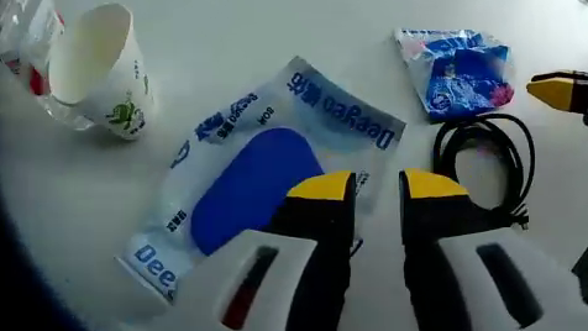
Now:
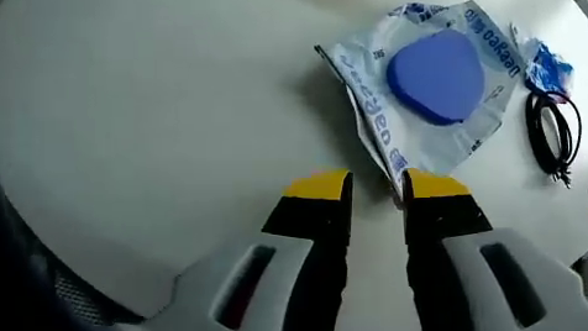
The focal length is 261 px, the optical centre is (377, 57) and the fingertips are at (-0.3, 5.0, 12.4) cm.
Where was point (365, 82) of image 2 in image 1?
[167, 265]
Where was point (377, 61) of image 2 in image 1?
[177, 229]
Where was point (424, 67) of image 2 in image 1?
[230, 212]
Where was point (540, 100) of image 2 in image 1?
[460, 130]
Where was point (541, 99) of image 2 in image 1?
[462, 126]
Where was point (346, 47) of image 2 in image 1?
[144, 232]
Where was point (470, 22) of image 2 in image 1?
[299, 95]
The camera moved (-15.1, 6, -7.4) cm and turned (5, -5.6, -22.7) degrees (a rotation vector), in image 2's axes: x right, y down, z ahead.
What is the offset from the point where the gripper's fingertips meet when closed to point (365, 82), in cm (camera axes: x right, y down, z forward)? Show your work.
Same point in image 1: (167, 265)
Lens distortion: too large to triangulate
Depth ≈ 16.0 cm
Right of the camera = (x - centre x) · depth / focal length = (365 - 377) · 16.0 / 261 = -0.7 cm
Down from the camera = (y - centre y) · depth / focal length = (82 - 57) · 16.0 / 261 = 1.5 cm
From the fingertips = (right, down, depth) - fingertips = (-0.7, 1.5, 16.0) - (-0.3, 5.0, 12.4) = (-0.4, -3.5, 3.6) cm
Would closing now pinch that exact spot? no
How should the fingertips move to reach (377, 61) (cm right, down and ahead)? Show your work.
Same point in image 1: (177, 229)
Lens distortion: too large to triangulate
Depth ≈ 18.2 cm
Right of the camera = (x - centre x) · depth / focal length = (377 - 377) · 18.2 / 261 = 0.0 cm
Down from the camera = (y - centre y) · depth / focal length = (61 - 57) · 18.2 / 261 = 0.3 cm
From the fingertips = (right, down, depth) - fingertips = (0.0, 0.3, 18.2) - (-0.3, 5.0, 12.4) = (0.3, -4.7, 5.8) cm
Would closing now pinch that exact spot? no
